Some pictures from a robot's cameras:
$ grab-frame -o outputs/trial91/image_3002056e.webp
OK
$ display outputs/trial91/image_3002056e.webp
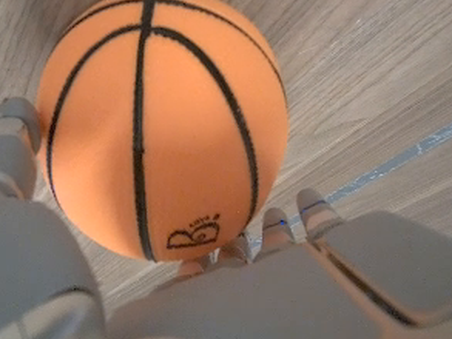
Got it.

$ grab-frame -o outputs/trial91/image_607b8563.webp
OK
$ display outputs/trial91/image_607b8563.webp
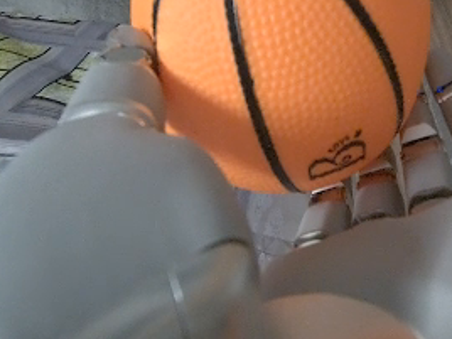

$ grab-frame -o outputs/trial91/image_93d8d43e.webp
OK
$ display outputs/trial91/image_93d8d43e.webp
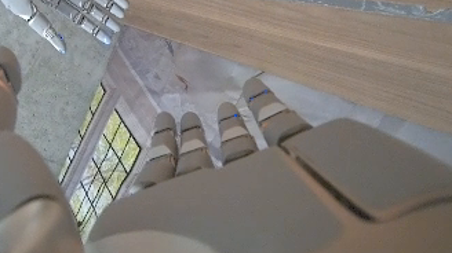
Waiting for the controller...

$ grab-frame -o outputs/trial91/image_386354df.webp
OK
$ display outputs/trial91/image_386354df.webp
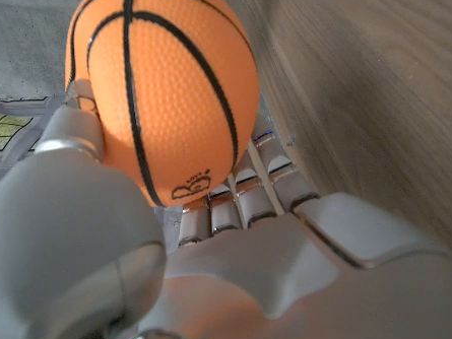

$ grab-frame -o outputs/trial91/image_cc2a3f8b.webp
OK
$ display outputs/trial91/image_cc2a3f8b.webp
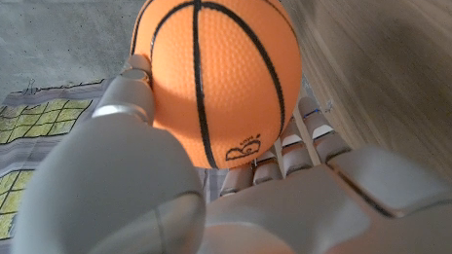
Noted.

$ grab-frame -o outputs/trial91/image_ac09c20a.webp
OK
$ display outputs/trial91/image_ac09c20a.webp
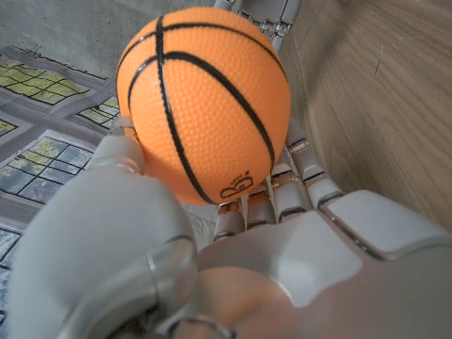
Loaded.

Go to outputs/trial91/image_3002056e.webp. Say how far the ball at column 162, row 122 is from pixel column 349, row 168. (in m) approx 0.268 metres
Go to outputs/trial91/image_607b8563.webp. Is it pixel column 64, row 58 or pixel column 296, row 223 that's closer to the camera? Pixel column 296, row 223 is closest.
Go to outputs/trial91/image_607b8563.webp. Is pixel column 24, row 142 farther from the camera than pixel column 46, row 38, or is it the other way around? Pixel column 46, row 38 is more distant.
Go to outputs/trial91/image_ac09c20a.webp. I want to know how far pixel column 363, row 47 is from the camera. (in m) The depth is 0.307 metres.
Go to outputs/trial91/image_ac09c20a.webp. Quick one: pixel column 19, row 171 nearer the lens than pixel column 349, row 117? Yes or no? No
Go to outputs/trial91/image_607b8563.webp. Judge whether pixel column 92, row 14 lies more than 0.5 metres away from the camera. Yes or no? Yes
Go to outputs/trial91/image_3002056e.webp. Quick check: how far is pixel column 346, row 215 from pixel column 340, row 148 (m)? approx 0.126 metres
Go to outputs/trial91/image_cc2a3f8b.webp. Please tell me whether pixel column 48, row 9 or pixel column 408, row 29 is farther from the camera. Pixel column 48, row 9 is deeper.
